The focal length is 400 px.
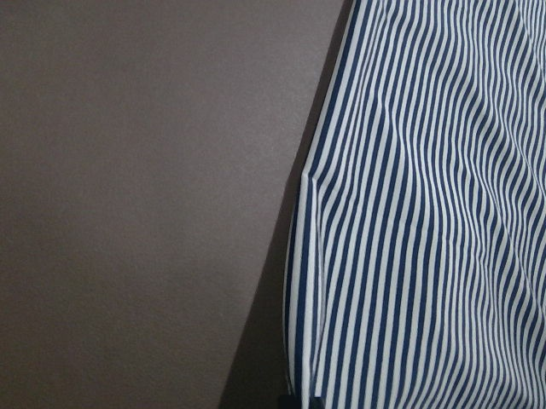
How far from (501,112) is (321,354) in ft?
0.680

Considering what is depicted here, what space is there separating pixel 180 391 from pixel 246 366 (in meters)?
0.028

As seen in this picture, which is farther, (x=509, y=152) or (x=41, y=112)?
(x=509, y=152)

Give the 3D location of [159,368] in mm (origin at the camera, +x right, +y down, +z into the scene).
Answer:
(-42, 60, 146)

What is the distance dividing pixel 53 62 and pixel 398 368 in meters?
0.196

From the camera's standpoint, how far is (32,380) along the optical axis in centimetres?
12.7

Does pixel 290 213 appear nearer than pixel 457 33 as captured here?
Yes

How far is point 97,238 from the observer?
14.2 cm

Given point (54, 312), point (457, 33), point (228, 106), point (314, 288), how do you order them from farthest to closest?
point (457, 33) > point (228, 106) > point (314, 288) > point (54, 312)

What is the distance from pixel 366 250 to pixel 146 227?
10.3 centimetres

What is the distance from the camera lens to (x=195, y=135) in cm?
16.7

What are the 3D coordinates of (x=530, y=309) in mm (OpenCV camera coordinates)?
(159, 64, 245)

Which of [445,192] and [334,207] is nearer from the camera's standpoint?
[334,207]

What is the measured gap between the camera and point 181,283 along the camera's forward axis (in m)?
0.154

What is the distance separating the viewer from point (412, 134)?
0.741ft

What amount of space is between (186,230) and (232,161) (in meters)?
0.037

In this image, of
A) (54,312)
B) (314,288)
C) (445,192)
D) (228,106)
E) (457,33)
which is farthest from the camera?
(457,33)

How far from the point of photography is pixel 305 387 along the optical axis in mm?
136

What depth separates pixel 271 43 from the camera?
193mm

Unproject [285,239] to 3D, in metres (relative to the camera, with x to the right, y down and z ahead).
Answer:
(0.005, 0.015, 0.180)

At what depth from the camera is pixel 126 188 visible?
150 millimetres

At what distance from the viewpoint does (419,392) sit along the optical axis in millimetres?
191

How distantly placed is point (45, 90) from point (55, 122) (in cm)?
1.2
